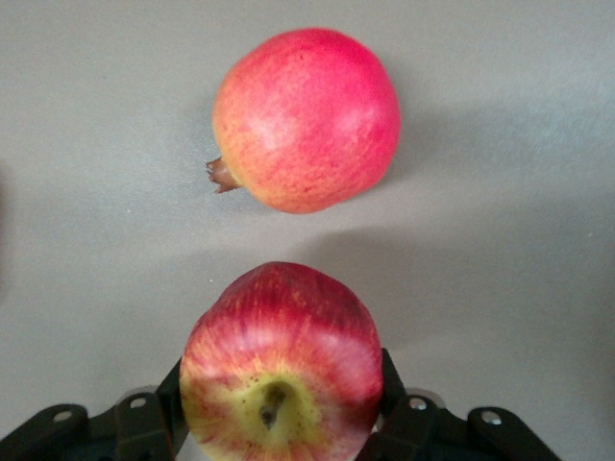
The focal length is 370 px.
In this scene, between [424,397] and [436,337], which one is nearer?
[424,397]

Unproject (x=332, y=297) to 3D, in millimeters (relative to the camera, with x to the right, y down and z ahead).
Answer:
(7, 21, 123)

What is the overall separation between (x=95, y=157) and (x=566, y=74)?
0.827 ft

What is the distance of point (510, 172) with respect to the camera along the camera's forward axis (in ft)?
0.63

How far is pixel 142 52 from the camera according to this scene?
0.20 metres

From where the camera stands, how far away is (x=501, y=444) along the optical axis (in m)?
0.09

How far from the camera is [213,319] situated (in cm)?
11.3

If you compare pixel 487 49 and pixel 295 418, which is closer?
pixel 295 418

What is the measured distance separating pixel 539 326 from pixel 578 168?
0.288 ft

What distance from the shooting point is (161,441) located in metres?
0.09

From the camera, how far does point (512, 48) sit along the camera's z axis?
18.2 cm

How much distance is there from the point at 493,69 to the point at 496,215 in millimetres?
74

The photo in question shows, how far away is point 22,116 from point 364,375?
0.757ft

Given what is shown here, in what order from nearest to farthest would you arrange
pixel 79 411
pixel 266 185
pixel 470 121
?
pixel 79 411, pixel 266 185, pixel 470 121

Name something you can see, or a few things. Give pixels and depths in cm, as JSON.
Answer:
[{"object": "apple", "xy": [280, 370], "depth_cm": 10.6}]

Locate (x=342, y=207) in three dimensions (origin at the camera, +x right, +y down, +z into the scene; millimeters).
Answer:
(17, -15, 204)

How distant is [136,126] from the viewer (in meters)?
0.20

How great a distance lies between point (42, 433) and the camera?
3.77 inches
